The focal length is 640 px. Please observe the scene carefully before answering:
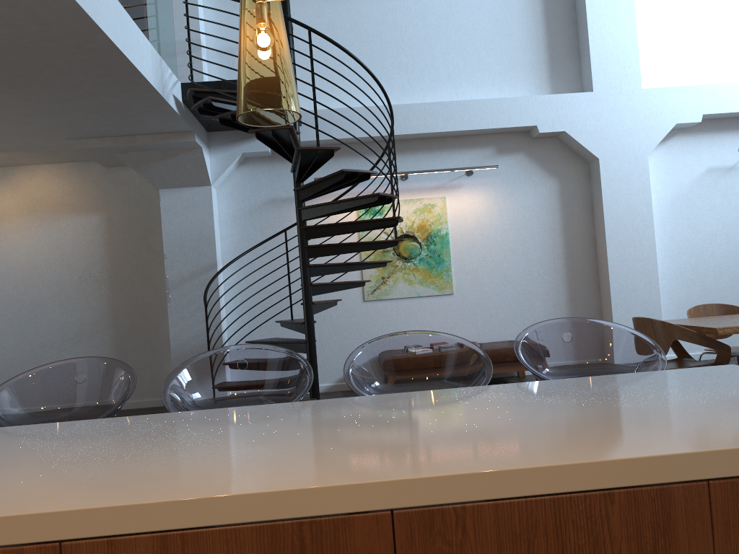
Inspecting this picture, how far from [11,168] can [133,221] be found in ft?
5.14

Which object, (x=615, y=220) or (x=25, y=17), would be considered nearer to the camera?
(x=25, y=17)

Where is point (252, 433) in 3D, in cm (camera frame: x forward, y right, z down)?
(157, -29, 38)

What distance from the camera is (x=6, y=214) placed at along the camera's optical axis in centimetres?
761

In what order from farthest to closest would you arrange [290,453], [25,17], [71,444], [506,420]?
[25,17], [71,444], [506,420], [290,453]

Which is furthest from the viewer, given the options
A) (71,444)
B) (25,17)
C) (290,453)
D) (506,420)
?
(25,17)

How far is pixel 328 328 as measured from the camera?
25.4 ft

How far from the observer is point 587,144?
25.1 ft

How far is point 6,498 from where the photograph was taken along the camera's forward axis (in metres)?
1.17

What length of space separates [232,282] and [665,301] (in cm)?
533

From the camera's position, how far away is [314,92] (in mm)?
5383

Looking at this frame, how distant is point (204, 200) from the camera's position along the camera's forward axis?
24.4 ft

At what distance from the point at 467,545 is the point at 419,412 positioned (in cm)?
57

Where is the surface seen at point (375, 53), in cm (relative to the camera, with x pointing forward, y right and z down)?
(786, 8, -275)

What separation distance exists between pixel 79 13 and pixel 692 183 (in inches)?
281

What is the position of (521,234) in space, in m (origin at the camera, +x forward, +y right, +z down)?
(7.89, 1.87, -0.53)

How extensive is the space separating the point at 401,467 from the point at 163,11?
19.4ft

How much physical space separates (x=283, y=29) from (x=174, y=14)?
22.4ft

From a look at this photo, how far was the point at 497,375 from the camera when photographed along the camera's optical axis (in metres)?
7.82

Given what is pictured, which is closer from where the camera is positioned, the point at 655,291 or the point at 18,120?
the point at 18,120

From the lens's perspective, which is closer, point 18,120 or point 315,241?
point 18,120

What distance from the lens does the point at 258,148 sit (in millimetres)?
7470

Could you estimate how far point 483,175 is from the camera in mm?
7887
